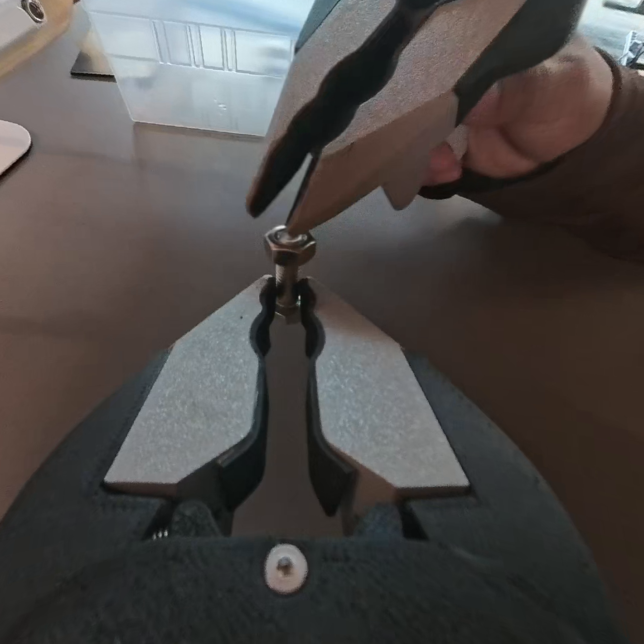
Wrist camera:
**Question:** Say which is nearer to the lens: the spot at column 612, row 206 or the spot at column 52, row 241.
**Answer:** The spot at column 52, row 241.

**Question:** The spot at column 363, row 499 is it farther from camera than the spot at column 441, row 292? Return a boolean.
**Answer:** False

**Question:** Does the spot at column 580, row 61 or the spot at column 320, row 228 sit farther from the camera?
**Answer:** The spot at column 320, row 228.

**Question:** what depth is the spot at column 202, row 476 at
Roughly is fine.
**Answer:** 6 cm.

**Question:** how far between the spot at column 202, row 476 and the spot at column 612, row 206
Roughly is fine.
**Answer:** 30 cm.

